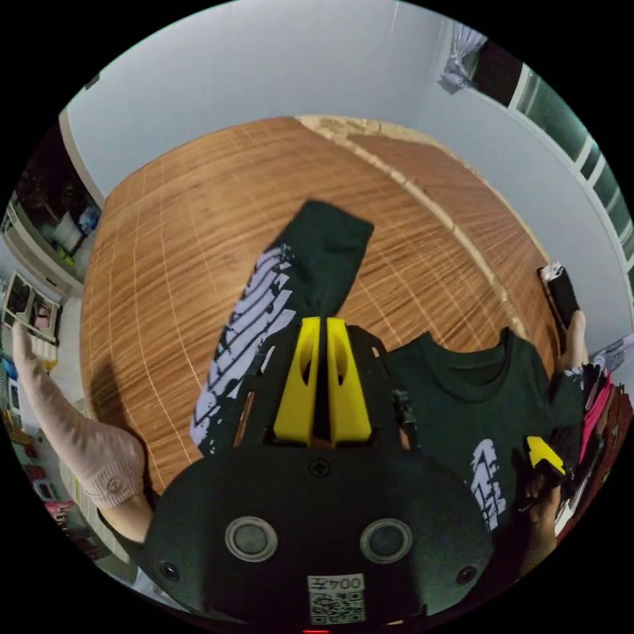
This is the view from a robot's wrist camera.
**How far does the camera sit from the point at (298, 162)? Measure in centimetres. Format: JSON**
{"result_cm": 37.6}

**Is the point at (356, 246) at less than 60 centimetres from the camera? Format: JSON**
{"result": true}

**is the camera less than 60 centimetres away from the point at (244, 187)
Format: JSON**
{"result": true}

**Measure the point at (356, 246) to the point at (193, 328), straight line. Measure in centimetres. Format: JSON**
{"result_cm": 28.2}

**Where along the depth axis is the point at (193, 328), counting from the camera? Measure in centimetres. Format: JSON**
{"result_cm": 22.6}

